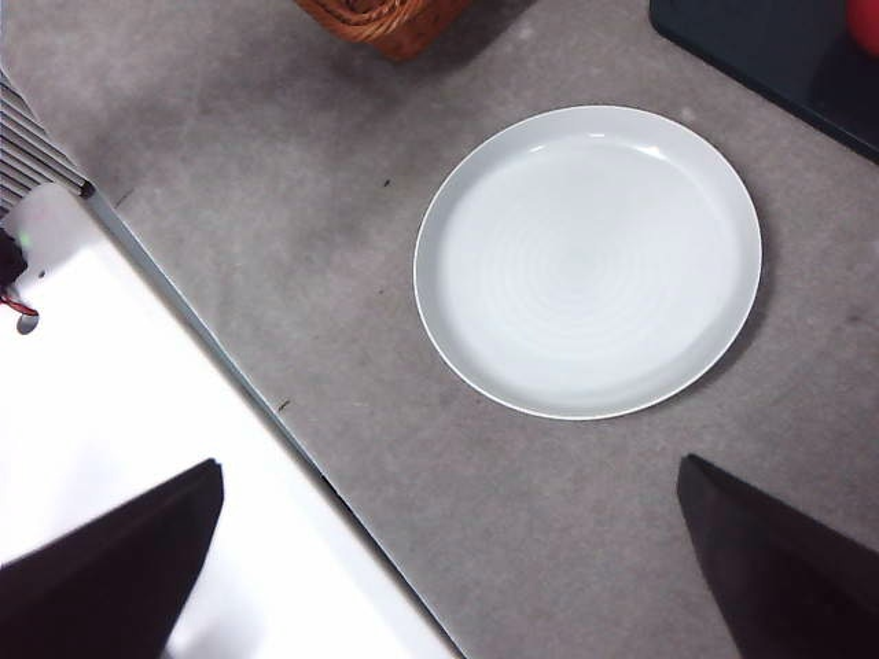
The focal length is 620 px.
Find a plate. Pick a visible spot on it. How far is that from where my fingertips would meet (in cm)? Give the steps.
Where the fingertips would meet: pixel (455, 476), depth ≈ 12.3 cm
Plate: pixel (587, 250), depth ≈ 35.3 cm
Ahead = object depth - fingertip depth = 35.3 - 12.3 = 23.0 cm
Right of the fingertips ≈ 7.7 cm
Down from the fingertips ≈ -7.4 cm
Total distance = sqrt(ahead^2 + right^2 + down^2) = sqrt(23.0^2 + 7.7^2 + (-7.4)^2) = 25.4 cm
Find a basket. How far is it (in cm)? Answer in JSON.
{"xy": [401, 28], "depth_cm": 39.7}
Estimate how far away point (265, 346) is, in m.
0.39
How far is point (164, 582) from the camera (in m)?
0.10
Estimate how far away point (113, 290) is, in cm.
43.9
